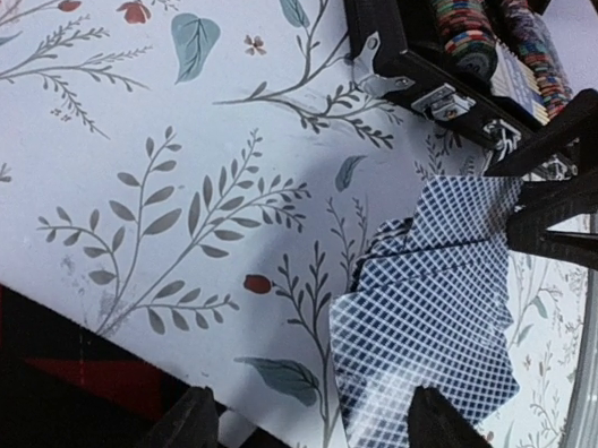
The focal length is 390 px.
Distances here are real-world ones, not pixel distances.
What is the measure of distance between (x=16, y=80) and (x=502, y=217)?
0.181 m

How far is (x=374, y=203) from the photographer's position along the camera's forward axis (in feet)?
0.519

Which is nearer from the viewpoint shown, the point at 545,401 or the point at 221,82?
the point at 221,82

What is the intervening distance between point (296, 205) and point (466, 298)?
73 millimetres

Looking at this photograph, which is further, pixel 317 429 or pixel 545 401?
pixel 545 401

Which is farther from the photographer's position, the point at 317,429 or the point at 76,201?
the point at 317,429

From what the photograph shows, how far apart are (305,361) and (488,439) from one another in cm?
13.1

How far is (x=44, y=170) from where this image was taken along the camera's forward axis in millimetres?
90

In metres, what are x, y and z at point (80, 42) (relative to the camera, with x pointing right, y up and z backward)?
(-0.071, 0.058, -0.102)

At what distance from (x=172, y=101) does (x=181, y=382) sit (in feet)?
0.284

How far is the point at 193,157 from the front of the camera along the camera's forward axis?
11.7cm

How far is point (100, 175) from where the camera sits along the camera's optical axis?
0.099m

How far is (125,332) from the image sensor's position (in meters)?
0.094

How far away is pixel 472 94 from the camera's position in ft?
0.554

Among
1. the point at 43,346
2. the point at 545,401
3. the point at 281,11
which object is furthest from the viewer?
the point at 545,401

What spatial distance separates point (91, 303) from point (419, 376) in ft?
0.333

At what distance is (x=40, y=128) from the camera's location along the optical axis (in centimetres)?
9.1

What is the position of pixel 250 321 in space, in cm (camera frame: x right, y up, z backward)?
(-1.5, -3.0, -11.6)

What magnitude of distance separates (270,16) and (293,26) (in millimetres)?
12

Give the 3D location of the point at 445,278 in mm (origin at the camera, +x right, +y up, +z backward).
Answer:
(52, -20, -129)

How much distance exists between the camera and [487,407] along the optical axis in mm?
123

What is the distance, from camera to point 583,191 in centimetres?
11.9

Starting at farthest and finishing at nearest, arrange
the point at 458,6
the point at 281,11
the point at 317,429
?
the point at 458,6 → the point at 281,11 → the point at 317,429
